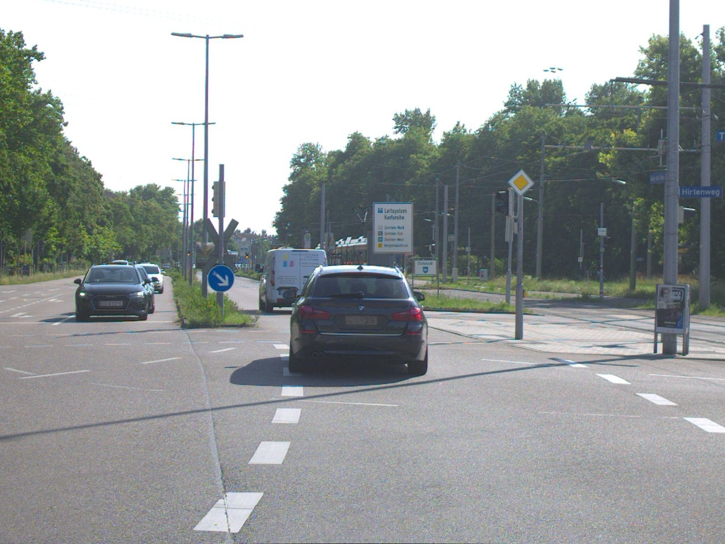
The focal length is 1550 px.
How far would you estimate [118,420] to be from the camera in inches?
602

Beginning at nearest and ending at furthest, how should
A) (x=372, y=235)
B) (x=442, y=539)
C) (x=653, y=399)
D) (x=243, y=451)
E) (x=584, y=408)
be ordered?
(x=442, y=539) → (x=243, y=451) → (x=584, y=408) → (x=653, y=399) → (x=372, y=235)

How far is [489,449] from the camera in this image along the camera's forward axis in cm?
1321

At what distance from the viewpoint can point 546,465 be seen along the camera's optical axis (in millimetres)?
12208

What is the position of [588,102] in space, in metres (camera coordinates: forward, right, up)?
(54.71, 7.97, 5.92)

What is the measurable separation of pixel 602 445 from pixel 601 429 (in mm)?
1512

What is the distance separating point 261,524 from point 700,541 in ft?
8.39

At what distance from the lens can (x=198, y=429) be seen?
14321 mm

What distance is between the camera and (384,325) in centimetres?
1962

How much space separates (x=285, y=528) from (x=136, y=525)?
89 cm

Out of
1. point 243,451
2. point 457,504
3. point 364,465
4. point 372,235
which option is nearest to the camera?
point 457,504

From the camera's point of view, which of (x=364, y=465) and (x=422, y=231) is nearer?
(x=364, y=465)

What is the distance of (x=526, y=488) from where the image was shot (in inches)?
426

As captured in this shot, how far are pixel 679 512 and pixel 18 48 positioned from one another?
6154 cm

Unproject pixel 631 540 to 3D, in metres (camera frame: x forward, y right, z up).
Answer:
(8.97, 1.55, -1.54)

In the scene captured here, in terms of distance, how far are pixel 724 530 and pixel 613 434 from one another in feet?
17.3

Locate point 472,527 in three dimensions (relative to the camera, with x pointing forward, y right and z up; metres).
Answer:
(9.27, 0.65, -1.52)

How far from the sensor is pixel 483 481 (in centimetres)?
1129

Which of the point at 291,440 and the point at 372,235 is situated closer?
the point at 291,440

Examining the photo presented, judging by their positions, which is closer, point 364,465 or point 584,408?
point 364,465

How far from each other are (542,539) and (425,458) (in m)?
3.83

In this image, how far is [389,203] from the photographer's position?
242 ft

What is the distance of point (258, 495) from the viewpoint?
33.9 feet
